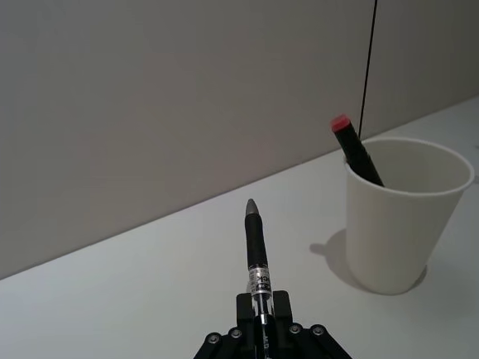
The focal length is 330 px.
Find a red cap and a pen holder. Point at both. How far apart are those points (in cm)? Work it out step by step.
Red cap: pixel (340, 123), depth ≈ 22.3 cm
Pen holder: pixel (402, 213), depth ≈ 21.9 cm
Gap in the image plane ≈ 7.4 cm
Depth gap = 22.3 - 21.9 = 0.4 cm
Straight-line distance = √(gap in the image plane² + depth gap²) = √(7.4² + 0.4²) = 7.4 cm
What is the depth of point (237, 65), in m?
0.356
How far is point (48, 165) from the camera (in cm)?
29.5
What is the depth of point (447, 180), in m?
0.244
